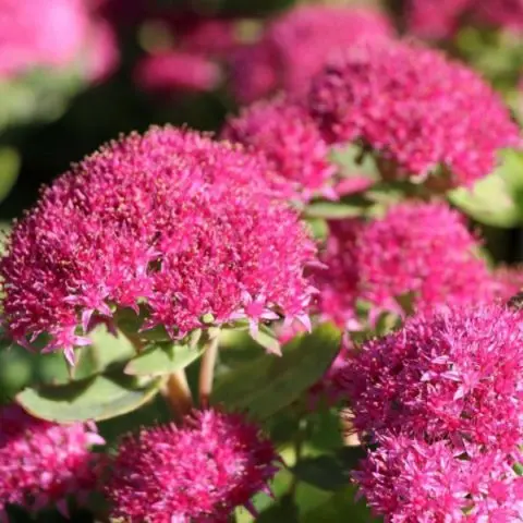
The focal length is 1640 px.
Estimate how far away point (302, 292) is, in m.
0.502
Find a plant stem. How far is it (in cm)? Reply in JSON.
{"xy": [207, 372], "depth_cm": 55.0}
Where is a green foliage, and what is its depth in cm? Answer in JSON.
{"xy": [279, 375], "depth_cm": 54.6}
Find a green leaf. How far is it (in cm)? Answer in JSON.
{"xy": [88, 398], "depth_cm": 53.1}
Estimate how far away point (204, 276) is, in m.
0.486
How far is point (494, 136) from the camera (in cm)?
59.9
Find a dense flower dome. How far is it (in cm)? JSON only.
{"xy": [401, 263], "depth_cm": 58.8}
